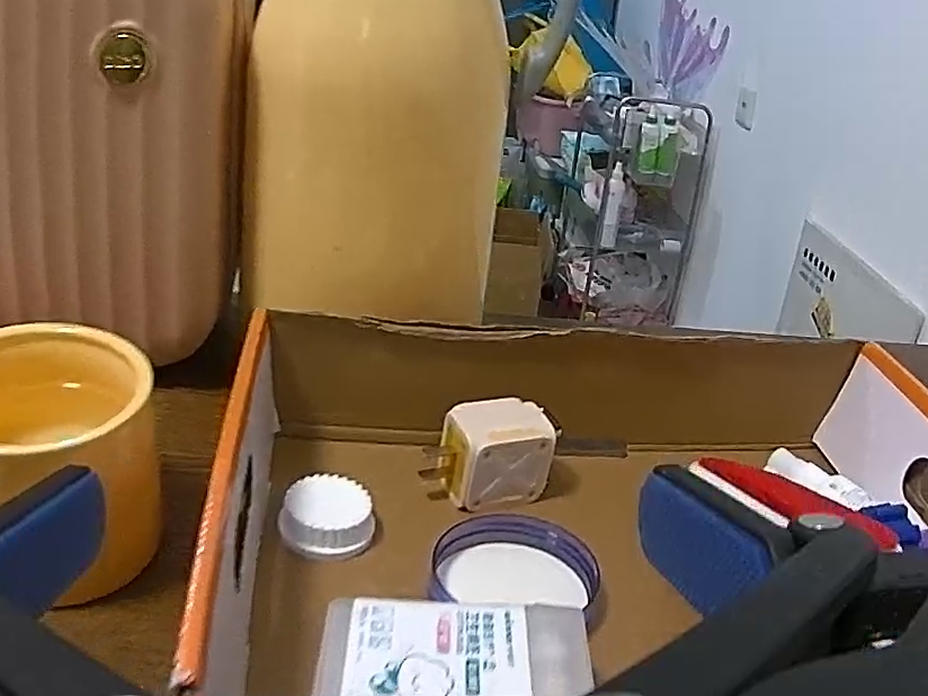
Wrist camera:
Q1. In this image, is the white ridged cap at x=323, y=518 narrower than 93 mm?
A1. Yes.

Q2. Depth of the round purple-rimmed lid at x=492, y=528 from the viewer? Use millimeters.
A2. ~341 mm.

Q3. How far does the round purple-rimmed lid at x=492, y=528 sit from the yellow thermos jug at x=380, y=45? Use millimeters.
A3. ~222 mm.

Q4. Depth of the yellow mug at x=11, y=407 from the viewer? Use millimeters.
A4. ~332 mm.

